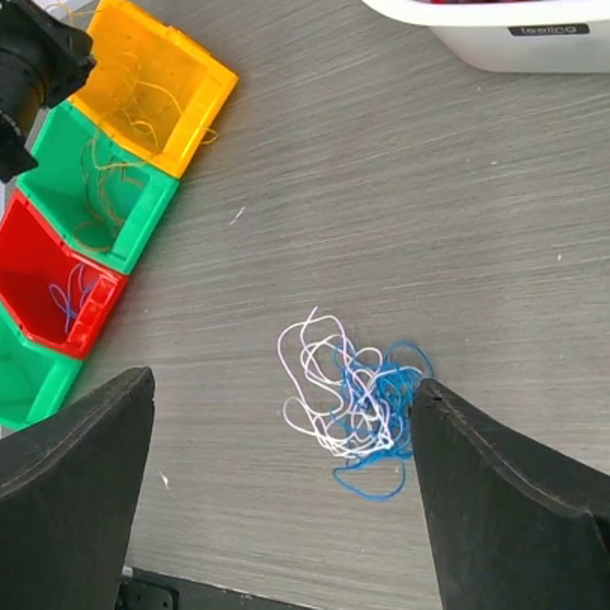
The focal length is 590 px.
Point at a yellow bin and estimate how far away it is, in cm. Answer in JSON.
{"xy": [155, 92], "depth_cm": 67.9}
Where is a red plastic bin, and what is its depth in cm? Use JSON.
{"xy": [27, 265], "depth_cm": 75.1}
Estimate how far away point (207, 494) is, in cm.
60.2
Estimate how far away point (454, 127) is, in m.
0.483
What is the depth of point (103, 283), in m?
0.649
